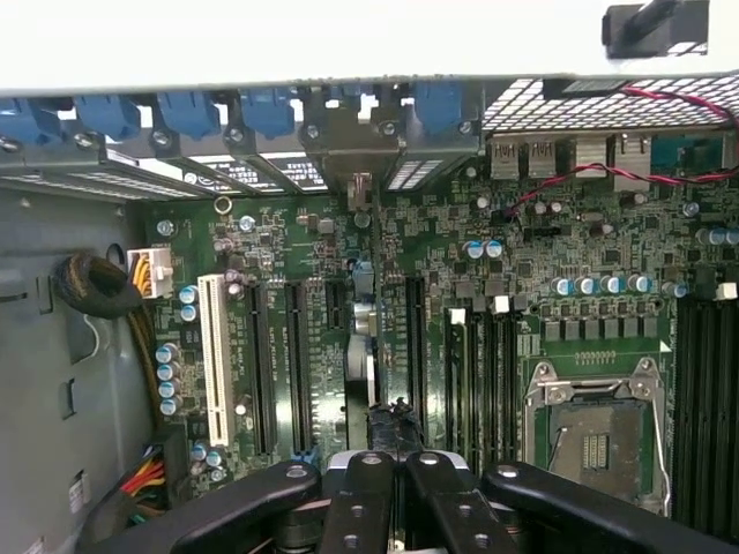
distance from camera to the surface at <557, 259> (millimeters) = 235
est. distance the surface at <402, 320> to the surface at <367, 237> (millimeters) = 46
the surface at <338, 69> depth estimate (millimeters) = 82
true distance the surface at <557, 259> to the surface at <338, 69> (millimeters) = 187
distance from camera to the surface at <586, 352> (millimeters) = 240
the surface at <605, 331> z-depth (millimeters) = 233
